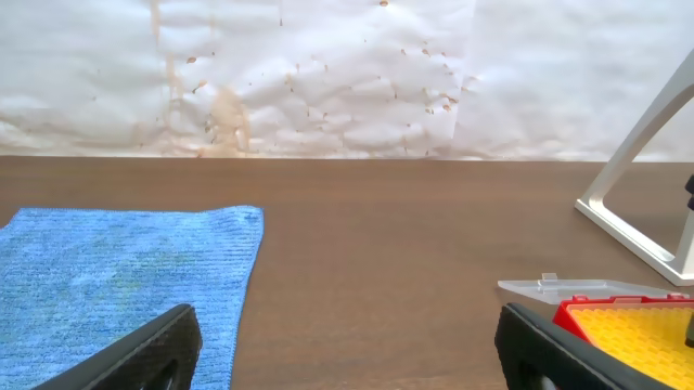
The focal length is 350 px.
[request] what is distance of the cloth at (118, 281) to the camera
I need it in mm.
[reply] ~337 mm
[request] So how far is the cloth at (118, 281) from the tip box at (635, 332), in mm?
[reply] ~427 mm
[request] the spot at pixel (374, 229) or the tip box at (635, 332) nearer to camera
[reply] The tip box at (635, 332)
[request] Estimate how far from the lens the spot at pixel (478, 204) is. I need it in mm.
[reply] ~509 mm
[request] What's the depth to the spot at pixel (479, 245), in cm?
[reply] ~42.3 cm
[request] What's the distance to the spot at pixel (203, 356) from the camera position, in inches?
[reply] ~10.7 in
